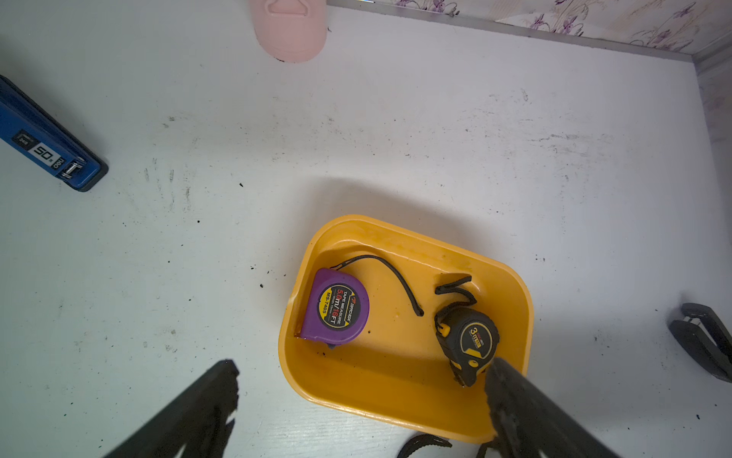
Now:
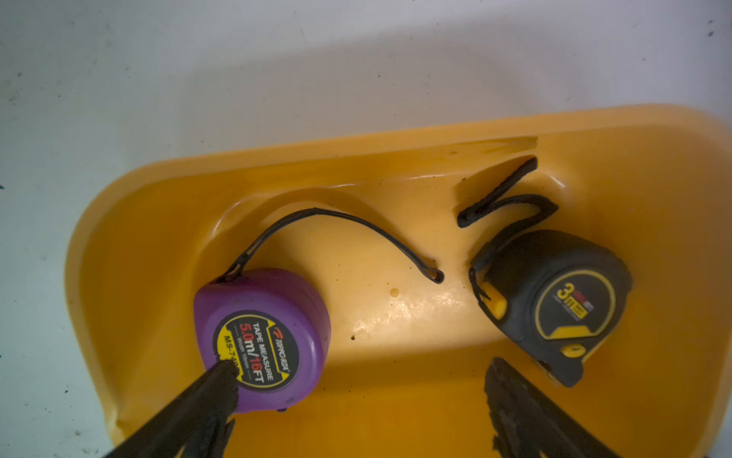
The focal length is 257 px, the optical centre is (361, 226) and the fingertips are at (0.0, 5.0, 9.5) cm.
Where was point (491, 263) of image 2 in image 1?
[445, 315]
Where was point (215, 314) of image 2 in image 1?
[328, 280]
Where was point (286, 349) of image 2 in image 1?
[354, 310]
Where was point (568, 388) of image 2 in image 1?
[468, 387]
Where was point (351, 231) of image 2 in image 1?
[387, 275]
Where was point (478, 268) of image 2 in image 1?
[439, 316]
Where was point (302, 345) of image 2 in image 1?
[362, 311]
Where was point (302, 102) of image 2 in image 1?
[388, 214]
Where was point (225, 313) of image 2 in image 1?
[334, 281]
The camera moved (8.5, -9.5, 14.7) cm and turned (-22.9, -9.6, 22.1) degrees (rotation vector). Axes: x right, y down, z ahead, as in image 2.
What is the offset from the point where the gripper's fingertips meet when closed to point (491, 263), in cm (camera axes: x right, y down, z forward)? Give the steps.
Match in image 1: (445, 315)
Lens distortion: small, but non-square pixels can throw off triangulation
Depth ~ 14.7 cm
Right of the camera = (x - centre x) * depth / focal length = (491 - 361) * 14.7 / 257 = 7.4 cm
Down from the camera = (y - centre y) * depth / focal length = (263 - 226) * 14.7 / 257 = 2.1 cm
From the fingertips = (right, down, depth) - fingertips = (7.4, 2.1, 14.7) - (0.0, 5.0, 9.5) = (7.4, -2.9, 5.2) cm
Between the fingers? no
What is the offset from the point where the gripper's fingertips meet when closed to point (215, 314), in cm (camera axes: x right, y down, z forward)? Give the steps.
Match in image 1: (328, 280)
Lens distortion: small
With the camera's turn undone = (328, 280) rotated by (22.9, 9.6, -22.1) degrees = (374, 178)
Parallax in x = 374 - 215 = 159 px
Pixels from centre = 374 - 361 = 13 px
Depth = (focal length * move right - pixels from centre * move ahead) / parallax = (257 * 8.5 - 13 * 14.7) / 159 = (2184.5 - 191.1) / 159 = 1993.4 / 159 = 12.5 cm
Right of the camera ~ -7.1 cm
Down from the camera ~ 4.0 cm
From the fingertips = (right, down, depth) - fingertips = (-7.1, 4.0, 12.5) - (0.0, 5.0, 9.5) = (-7.1, -1.0, 3.0) cm
Between the fingers? no
